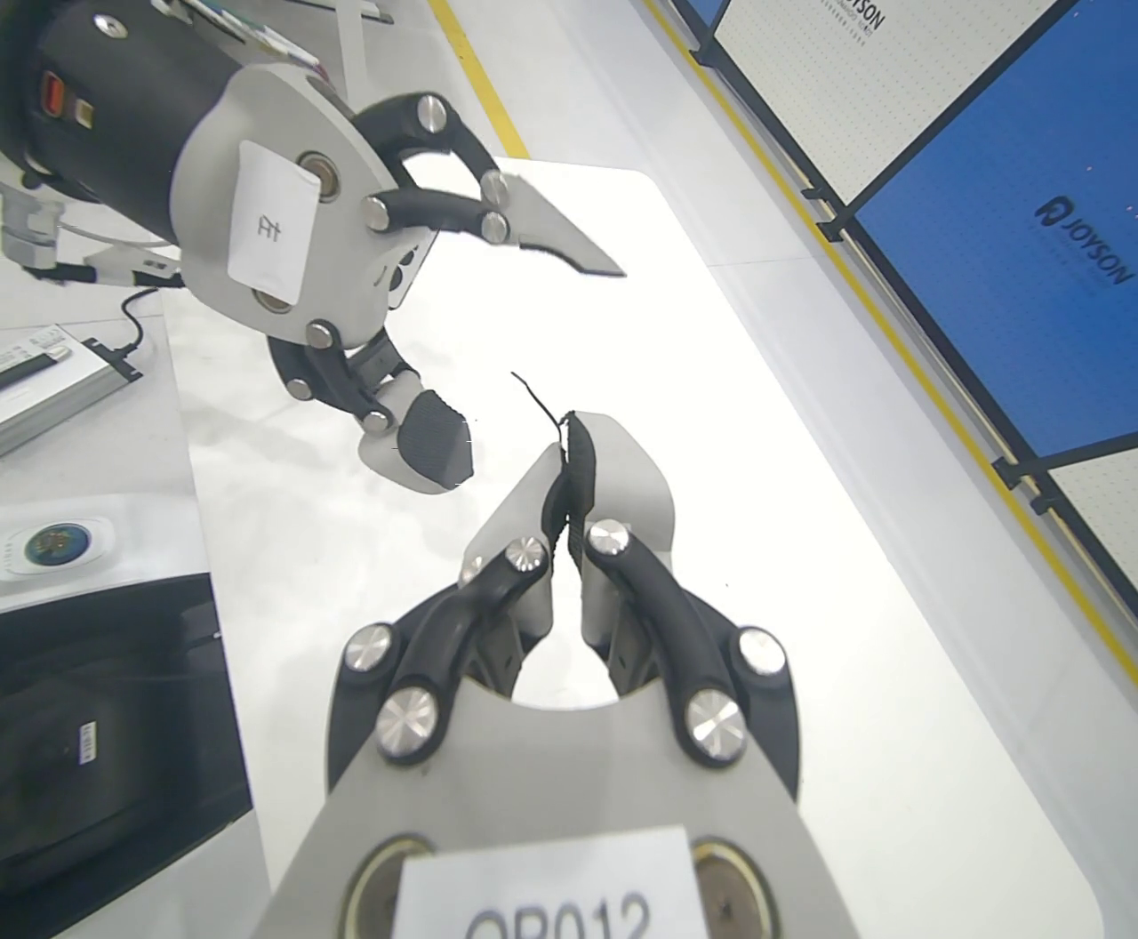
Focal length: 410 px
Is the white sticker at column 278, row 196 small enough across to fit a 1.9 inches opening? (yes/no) yes
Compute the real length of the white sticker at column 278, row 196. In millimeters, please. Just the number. 38
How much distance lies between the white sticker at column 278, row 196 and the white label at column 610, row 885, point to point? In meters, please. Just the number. 0.16
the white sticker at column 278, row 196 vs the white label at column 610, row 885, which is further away white sticker
